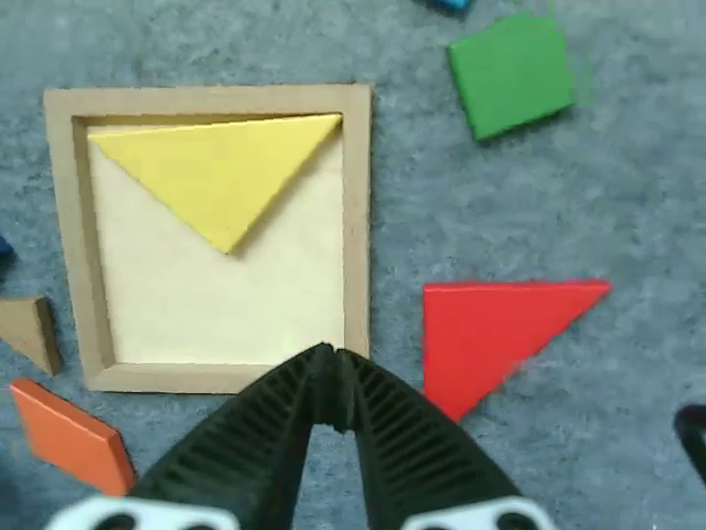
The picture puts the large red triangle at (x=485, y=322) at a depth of 187 mm.
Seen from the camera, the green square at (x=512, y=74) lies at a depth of 167 mm.
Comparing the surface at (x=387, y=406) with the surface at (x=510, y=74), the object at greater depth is the surface at (x=510, y=74).
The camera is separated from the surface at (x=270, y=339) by 206 mm.
